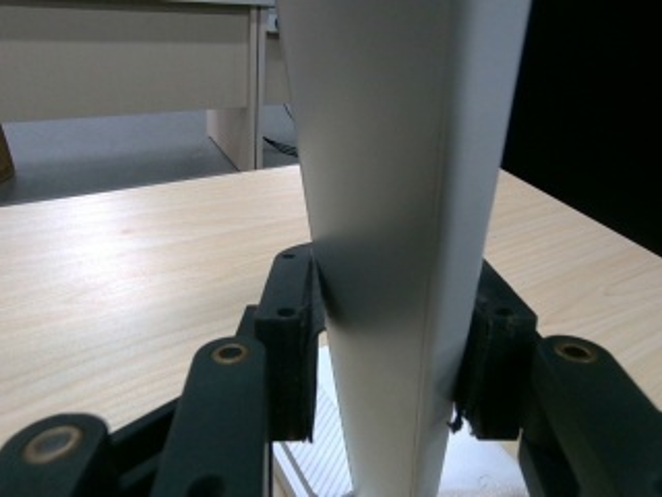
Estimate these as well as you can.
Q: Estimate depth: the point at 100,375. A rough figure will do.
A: 293 millimetres
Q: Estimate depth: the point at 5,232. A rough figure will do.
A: 406 millimetres
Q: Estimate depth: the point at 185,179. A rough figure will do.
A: 1880 millimetres
